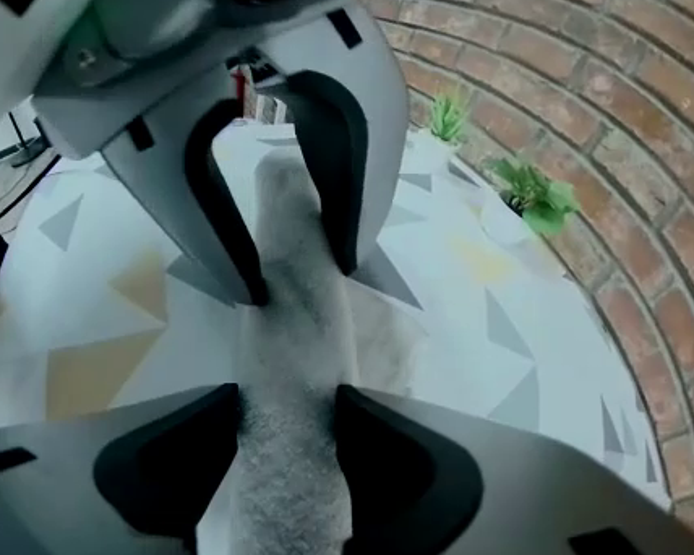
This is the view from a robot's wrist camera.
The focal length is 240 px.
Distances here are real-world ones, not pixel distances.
Query: How far does pixel (385, 151) sit from pixel (146, 208)?
Result: Approximately 91 millimeters.
Query: 75 millimeters: is pixel (239, 278) farther than that from the camera? (Y/N)
Result: Y
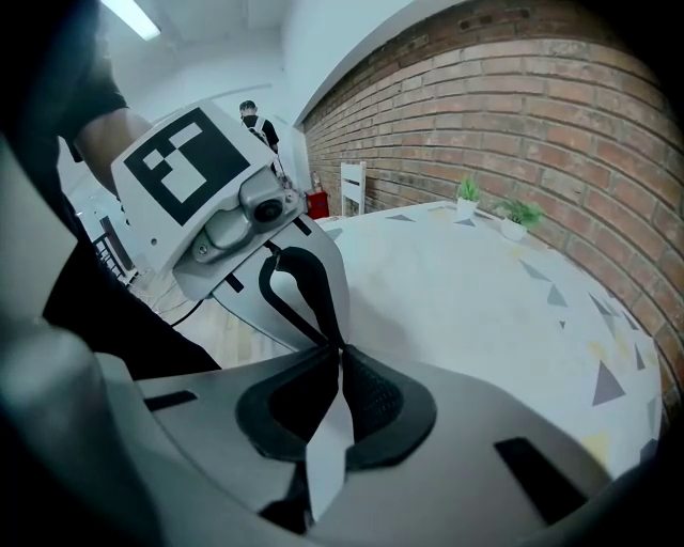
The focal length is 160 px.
Query: How far does pixel (456, 355) sit from pixel (381, 163)?
Result: Approximately 918 millimeters.
Query: 2200 millimeters: is pixel (344, 169) farther than that from the camera? (Y/N)
Result: N
